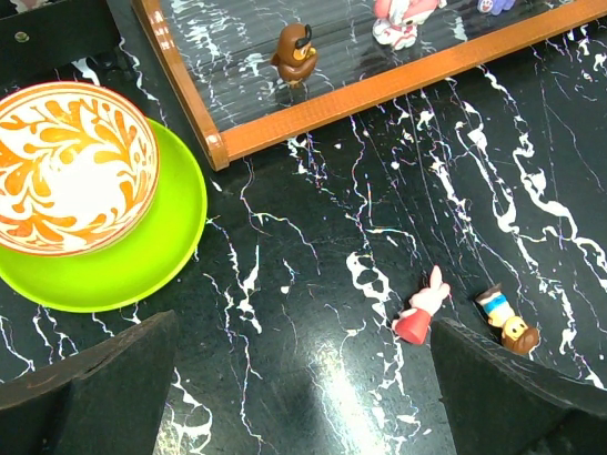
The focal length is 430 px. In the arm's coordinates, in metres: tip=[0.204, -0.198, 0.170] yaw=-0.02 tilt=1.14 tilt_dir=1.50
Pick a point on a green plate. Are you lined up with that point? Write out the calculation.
Green plate: at (109, 277)
Going straight down, the gripper lands at: (283, 359)
Error right in the image ≈ -0.123 m
Error up in the image ≈ 0.053 m
Image right, in the arm's axes = (cos(yaw), sin(yaw)) = (cos(-0.02), sin(-0.02)) = (1.000, -0.020)
Image up, in the arm's axes = (-sin(yaw), cos(yaw)) = (0.020, 1.000)
Move = error right × image right + error up × image up = -0.123 × (1.000, -0.020) + 0.053 × (0.020, 1.000) = (-0.122, 0.055) m
Target = tip + move = (0.204, -0.198) + (-0.122, 0.055) = (0.082, -0.143) m
Length of the move = √((-0.122)² + 0.055²) = 0.134 m
Lined up (within 0.02 m)? 0.134 ≥ 0.02, so no
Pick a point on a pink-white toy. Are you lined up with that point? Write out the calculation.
Pink-white toy: at (411, 327)
Going straight down, the gripper lands at: (283, 359)
Error right in the image ≈ 0.086 m
Error up in the image ≈ 0.021 m
Image right, in the arm's axes = (cos(yaw), sin(yaw)) = (cos(-0.02), sin(-0.02)) = (1.000, -0.020)
Image up, in the arm's axes = (-sin(yaw), cos(yaw)) = (0.020, 1.000)
Move = error right × image right + error up × image up = 0.086 × (1.000, -0.020) + 0.021 × (0.020, 1.000) = (0.086, 0.019) m
Target = tip + move = (0.204, -0.198) + (0.086, 0.019) = (0.290, -0.179) m
Length of the move = √(0.086² + 0.019²) = 0.088 m
Lined up (within 0.02 m)? 0.088 ≥ 0.02, so no
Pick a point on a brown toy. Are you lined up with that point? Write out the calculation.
Brown toy: at (294, 58)
Going straight down, the gripper lands at: (283, 359)
Error right in the image ≈ -0.001 m
Error up in the image ≈ 0.203 m
Image right, in the arm's axes = (cos(yaw), sin(yaw)) = (cos(-0.02), sin(-0.02)) = (1.000, -0.020)
Image up, in the arm's axes = (-sin(yaw), cos(yaw)) = (0.020, 1.000)
Move = error right × image right + error up × image up = -0.001 × (1.000, -0.020) + 0.203 × (0.020, 1.000) = (0.003, 0.203) m
Target = tip + move = (0.204, -0.198) + (0.003, 0.203) = (0.207, 0.005) m
Length of the move = √(0.003² + 0.203²) = 0.203 m
Lined up (within 0.02 m)? 0.203 ≥ 0.02, so no
